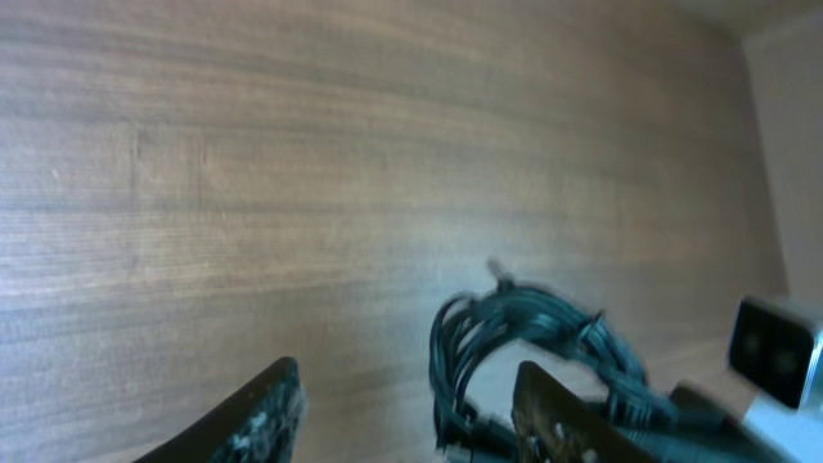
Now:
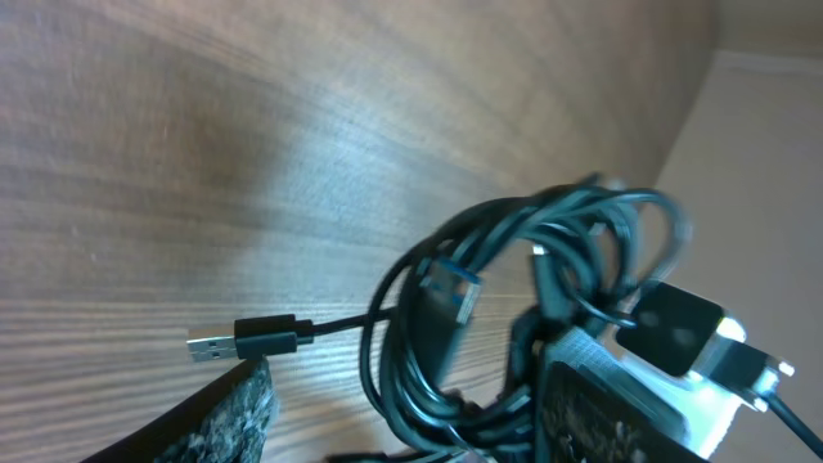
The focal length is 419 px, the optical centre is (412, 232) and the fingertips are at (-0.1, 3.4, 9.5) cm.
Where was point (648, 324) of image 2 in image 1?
[750, 349]
